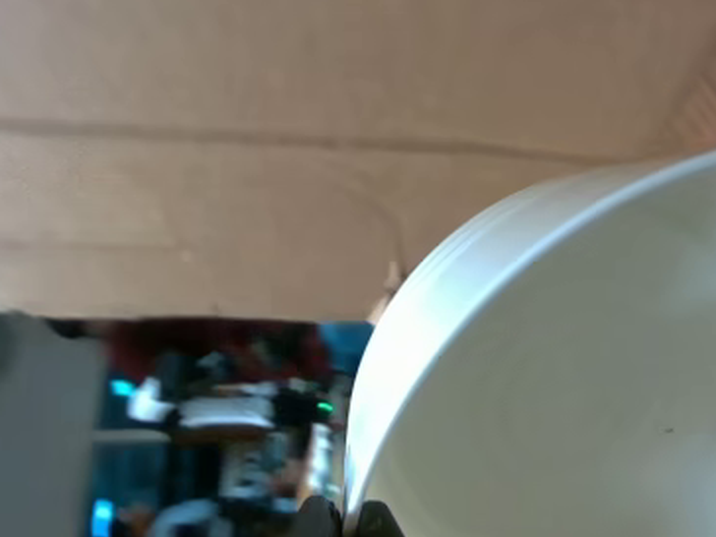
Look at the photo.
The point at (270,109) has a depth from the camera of 29.1 centimetres.
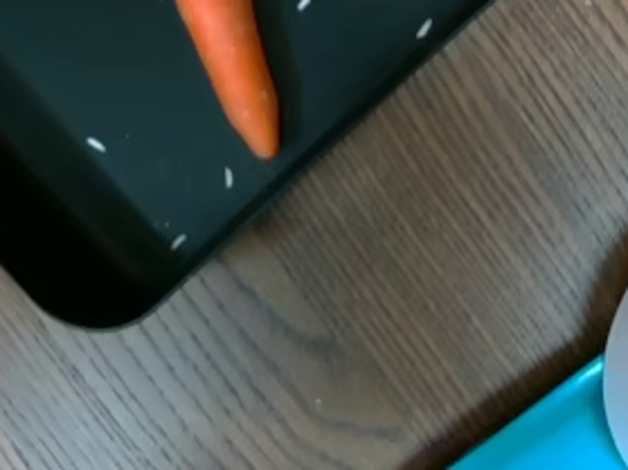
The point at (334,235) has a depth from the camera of 24.0 centimetres.
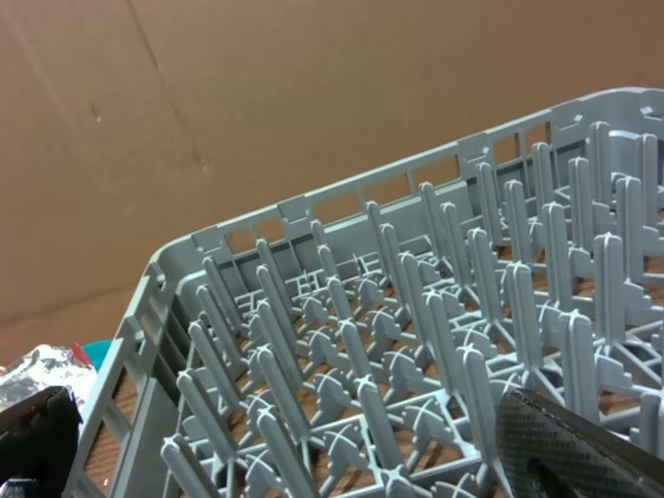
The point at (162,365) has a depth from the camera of 35.2 centimetres.
